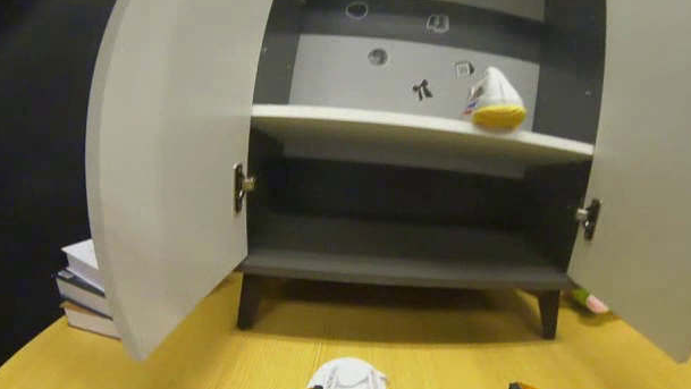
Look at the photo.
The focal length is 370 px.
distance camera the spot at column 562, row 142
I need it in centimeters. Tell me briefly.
About 40.4 centimeters from the camera.
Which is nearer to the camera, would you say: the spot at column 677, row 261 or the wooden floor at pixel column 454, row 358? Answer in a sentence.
Pretty sure it's the spot at column 677, row 261.
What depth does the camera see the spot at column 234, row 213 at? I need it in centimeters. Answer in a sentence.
It's about 42.8 centimeters away.
